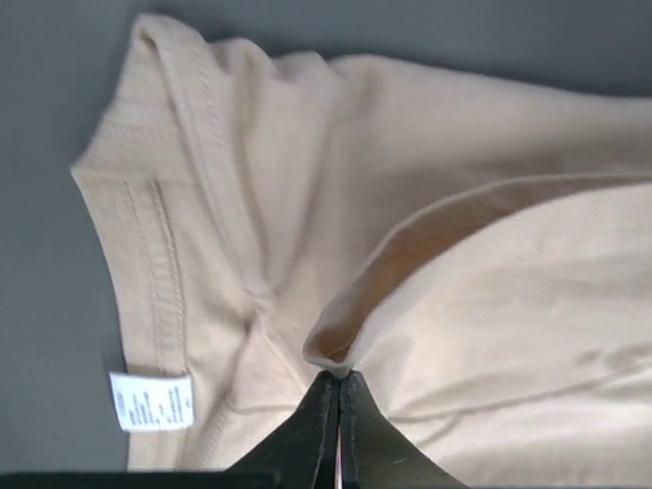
[request] Which one is farther, camera-wise: the tan cloth at pixel 310,221 or the small white neck label at pixel 149,403? Use a full sentence.
[reply] When the tan cloth at pixel 310,221 and the small white neck label at pixel 149,403 are compared by camera distance, the farther is the small white neck label.
[request] Is the breadth of the small white neck label at pixel 149,403 smaller than 2 inches?
[reply] yes
